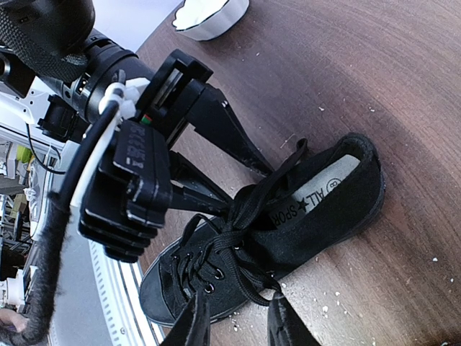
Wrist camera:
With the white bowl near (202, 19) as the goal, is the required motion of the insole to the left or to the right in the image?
left
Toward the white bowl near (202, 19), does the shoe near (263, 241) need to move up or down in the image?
up
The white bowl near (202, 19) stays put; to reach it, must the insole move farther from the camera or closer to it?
farther
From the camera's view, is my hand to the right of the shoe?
nope
